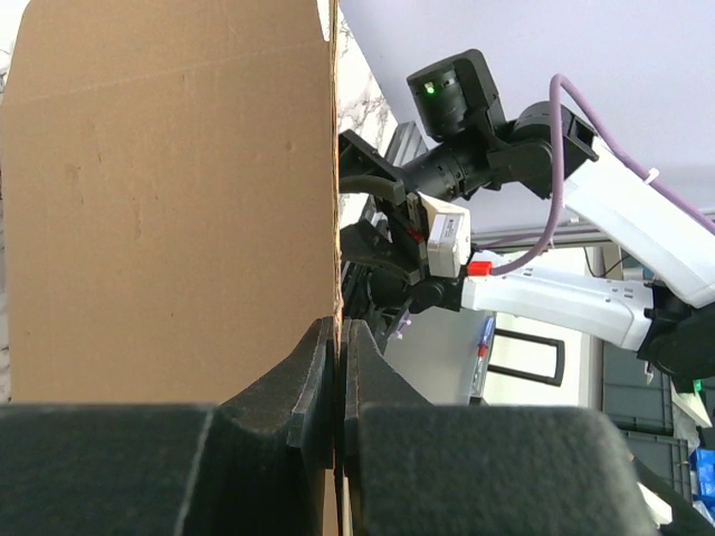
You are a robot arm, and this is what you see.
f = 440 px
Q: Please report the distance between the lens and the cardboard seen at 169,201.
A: It's roughly 177 millimetres from the lens.
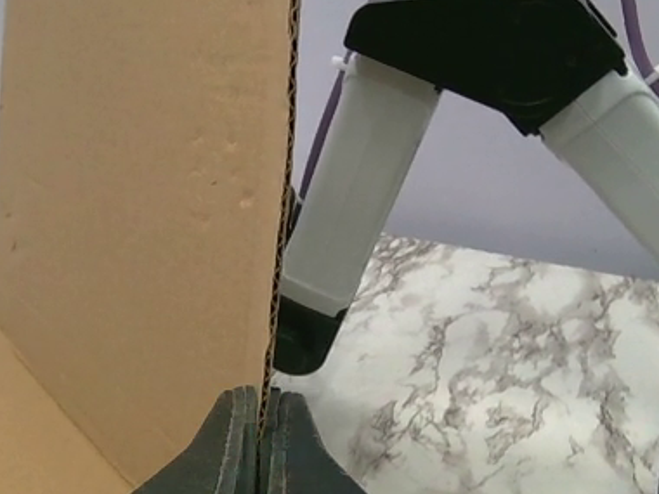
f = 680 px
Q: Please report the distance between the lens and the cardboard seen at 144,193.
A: It's roughly 211 millimetres from the lens.
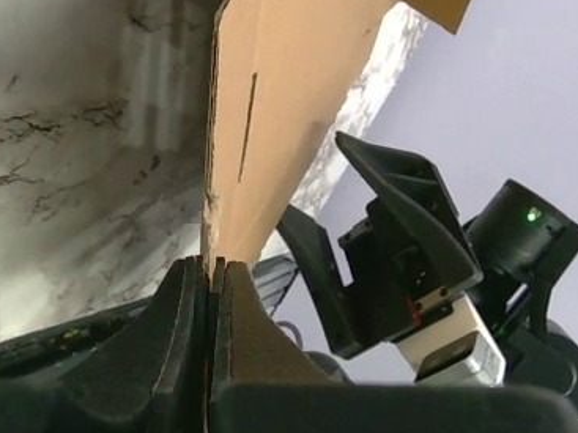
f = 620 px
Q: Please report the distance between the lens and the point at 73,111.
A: It's roughly 214 millimetres from the lens.
